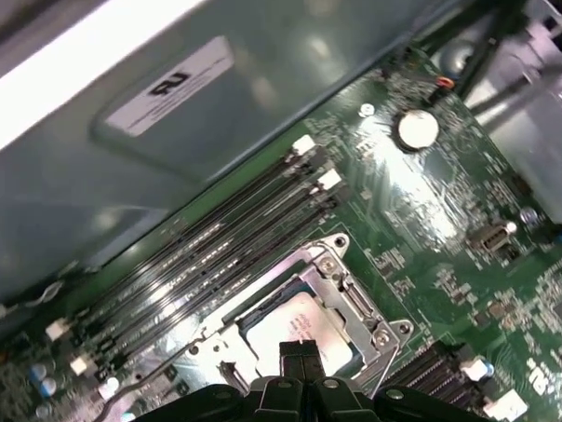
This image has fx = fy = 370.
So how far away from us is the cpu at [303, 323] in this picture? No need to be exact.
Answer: 183 millimeters
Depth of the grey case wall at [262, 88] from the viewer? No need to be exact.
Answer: 120 millimeters
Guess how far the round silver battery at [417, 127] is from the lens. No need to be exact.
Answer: 187 millimeters
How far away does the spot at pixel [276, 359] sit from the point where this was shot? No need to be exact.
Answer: 183 millimeters
